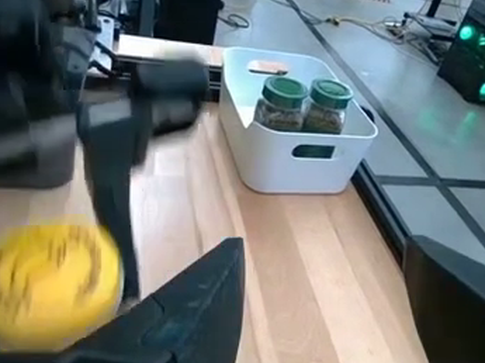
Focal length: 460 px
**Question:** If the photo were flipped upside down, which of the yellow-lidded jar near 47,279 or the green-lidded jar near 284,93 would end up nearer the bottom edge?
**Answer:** the green-lidded jar

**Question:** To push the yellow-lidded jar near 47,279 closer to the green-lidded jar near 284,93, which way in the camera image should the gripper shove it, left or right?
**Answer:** right

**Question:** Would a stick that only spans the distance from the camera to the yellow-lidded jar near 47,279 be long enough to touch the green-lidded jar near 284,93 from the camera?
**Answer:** no

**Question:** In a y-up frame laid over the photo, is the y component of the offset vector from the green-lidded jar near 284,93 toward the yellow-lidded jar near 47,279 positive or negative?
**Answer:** negative

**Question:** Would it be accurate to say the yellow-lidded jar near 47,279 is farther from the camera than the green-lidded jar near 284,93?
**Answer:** no

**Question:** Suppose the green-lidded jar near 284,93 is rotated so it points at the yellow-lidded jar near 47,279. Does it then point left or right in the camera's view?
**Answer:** left

